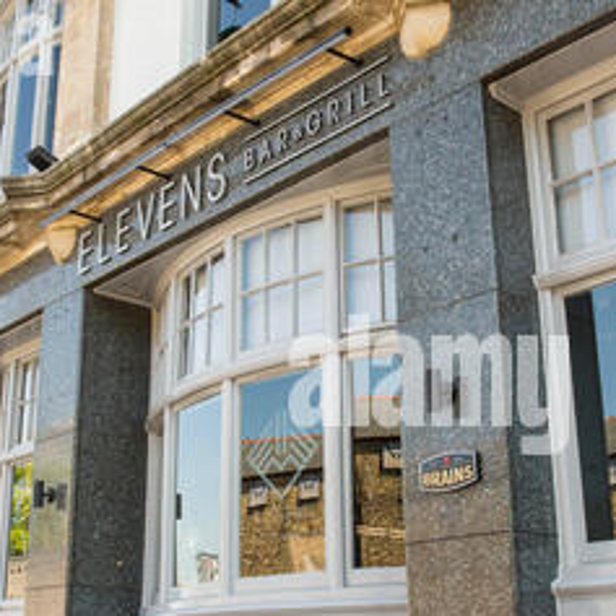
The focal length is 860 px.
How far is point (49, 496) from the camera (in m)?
6.570
